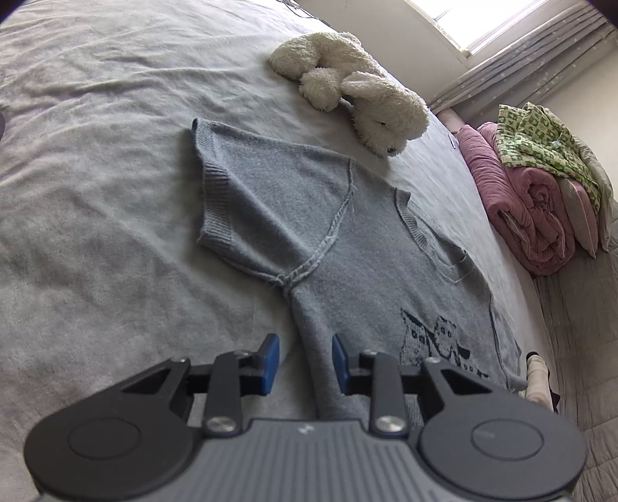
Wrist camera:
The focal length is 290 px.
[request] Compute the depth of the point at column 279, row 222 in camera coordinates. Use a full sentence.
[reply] The point at column 279, row 222 is at a depth of 20.6 centimetres.
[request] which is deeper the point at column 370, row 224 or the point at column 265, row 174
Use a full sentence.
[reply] When the point at column 370, row 224 and the point at column 265, row 174 are compared by camera distance, the farther is the point at column 370, row 224.
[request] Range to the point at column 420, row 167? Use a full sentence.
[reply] Along the camera's viewing axis, the point at column 420, row 167 is 53.6 centimetres out.
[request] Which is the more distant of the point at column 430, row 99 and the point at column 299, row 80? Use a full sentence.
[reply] Looking at the point at column 430, row 99 and the point at column 299, row 80, the one further back is the point at column 430, row 99.
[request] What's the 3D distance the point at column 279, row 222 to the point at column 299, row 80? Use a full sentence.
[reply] The distance of the point at column 279, row 222 from the point at column 299, row 80 is about 30.6 centimetres.
